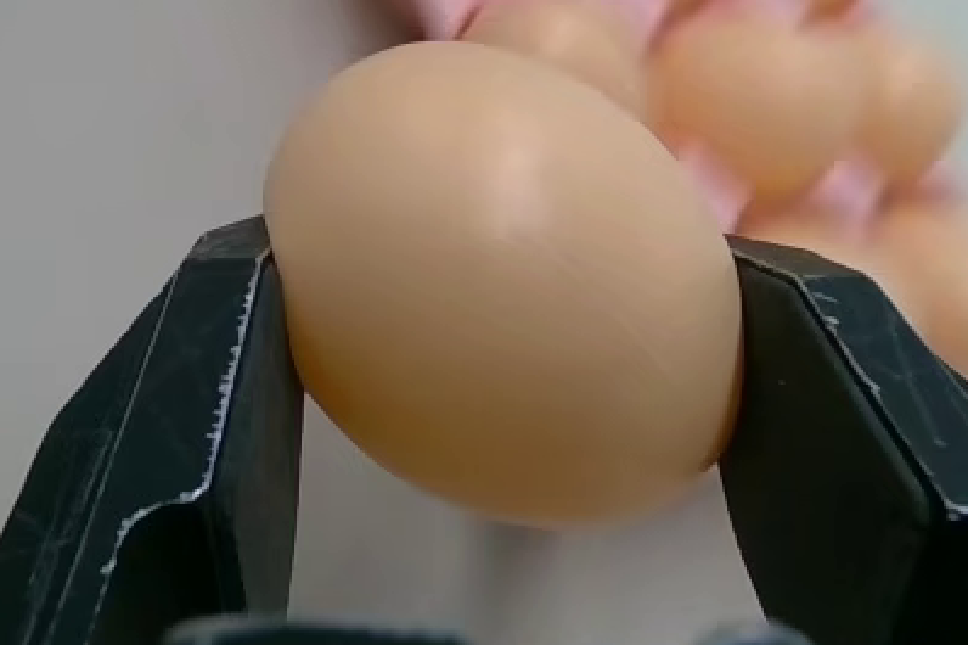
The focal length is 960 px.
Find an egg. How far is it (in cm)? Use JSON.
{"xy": [507, 271], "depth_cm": 7.7}
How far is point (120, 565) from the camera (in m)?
0.057
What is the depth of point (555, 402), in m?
0.077
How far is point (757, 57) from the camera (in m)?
0.195
